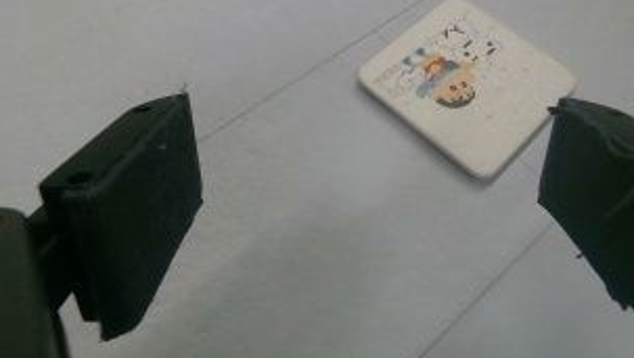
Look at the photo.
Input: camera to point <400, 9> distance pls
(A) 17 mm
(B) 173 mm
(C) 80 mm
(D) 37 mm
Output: (B)
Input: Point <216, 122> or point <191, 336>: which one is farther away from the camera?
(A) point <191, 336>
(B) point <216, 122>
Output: (B)
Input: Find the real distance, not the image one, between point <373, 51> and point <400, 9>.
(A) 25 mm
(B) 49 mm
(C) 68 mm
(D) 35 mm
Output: (A)
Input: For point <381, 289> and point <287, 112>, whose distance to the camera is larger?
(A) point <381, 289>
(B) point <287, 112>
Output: (B)
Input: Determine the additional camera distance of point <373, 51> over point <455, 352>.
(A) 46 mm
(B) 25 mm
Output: (A)
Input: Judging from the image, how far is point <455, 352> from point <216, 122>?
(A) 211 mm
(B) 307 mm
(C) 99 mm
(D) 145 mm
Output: (C)
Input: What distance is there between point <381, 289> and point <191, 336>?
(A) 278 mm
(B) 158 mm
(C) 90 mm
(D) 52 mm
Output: (D)
